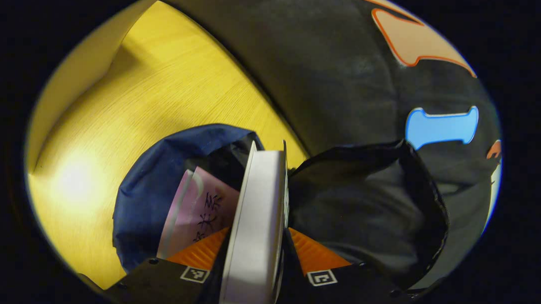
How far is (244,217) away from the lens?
0.102m

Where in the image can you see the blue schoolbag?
(158, 181)

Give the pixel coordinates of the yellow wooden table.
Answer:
(153, 91)

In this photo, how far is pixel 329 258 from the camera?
0.070 m

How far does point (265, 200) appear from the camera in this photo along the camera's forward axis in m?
0.112

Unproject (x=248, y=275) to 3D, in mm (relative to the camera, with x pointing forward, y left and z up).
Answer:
(67, 12, -83)

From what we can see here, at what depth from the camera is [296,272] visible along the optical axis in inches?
2.37

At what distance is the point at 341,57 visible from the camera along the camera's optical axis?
0.201 m

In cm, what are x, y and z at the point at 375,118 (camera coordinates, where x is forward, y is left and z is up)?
(28.4, -22.5, 8.5)

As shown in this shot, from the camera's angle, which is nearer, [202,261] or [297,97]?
[202,261]

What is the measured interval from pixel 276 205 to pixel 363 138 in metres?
0.341

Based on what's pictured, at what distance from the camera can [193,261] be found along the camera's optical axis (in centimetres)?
6.3

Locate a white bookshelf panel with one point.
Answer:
(75, 81)

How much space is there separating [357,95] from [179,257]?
350mm

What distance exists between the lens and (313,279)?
1.96 inches

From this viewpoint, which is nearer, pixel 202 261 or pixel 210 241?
pixel 202 261

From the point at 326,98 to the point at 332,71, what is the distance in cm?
7.0

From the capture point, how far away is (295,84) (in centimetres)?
28.8

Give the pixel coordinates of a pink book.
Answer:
(195, 211)

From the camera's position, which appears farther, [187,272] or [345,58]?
[345,58]

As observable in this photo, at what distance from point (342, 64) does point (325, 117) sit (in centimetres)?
15.0
